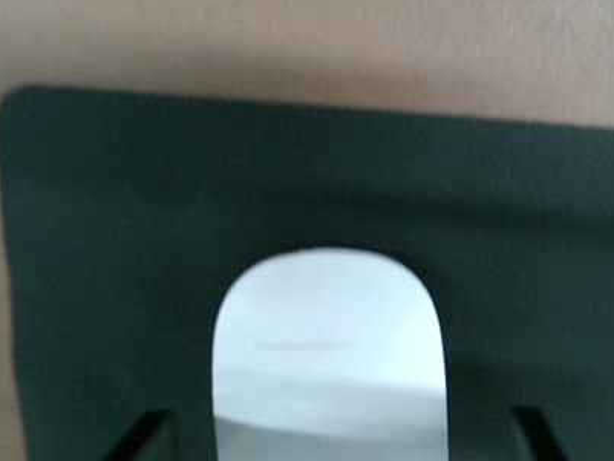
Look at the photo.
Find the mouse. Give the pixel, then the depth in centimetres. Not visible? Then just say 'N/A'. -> column 329, row 394, 14.9 centimetres
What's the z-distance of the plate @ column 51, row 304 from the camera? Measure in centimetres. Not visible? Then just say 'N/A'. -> N/A
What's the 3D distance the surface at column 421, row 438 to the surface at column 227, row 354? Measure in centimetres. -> 5.3 centimetres.
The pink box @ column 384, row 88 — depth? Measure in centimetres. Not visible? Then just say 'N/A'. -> N/A
